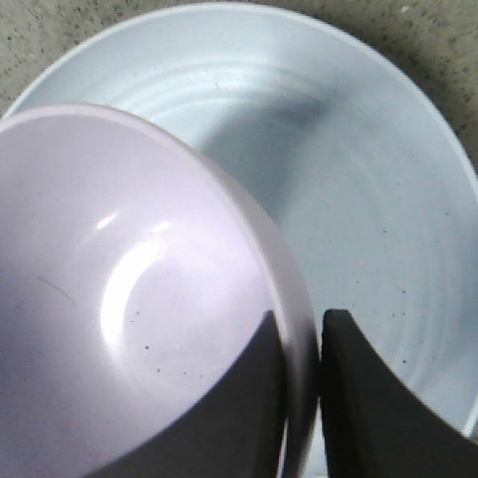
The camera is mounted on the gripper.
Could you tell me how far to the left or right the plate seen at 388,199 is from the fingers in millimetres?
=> 32 mm right.
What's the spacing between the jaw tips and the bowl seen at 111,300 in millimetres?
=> 83 mm.
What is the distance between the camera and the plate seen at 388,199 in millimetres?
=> 199 mm.
